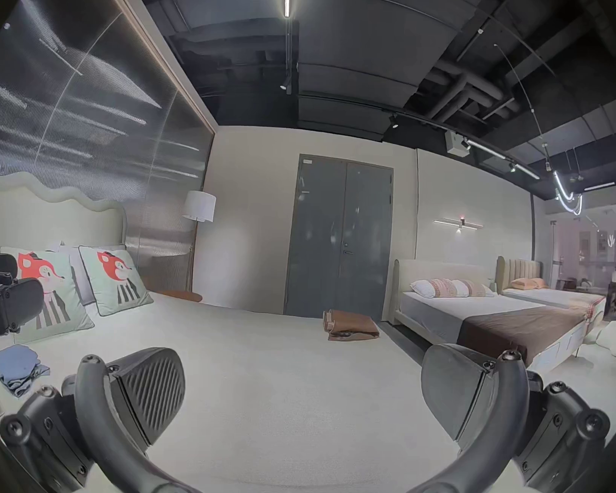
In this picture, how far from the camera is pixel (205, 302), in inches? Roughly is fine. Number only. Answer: 111
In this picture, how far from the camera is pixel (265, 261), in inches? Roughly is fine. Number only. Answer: 115
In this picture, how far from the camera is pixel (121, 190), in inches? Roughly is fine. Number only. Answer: 51
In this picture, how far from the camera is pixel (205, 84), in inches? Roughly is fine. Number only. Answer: 112
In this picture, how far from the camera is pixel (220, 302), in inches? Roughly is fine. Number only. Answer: 112
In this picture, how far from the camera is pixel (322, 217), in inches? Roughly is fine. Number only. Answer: 118
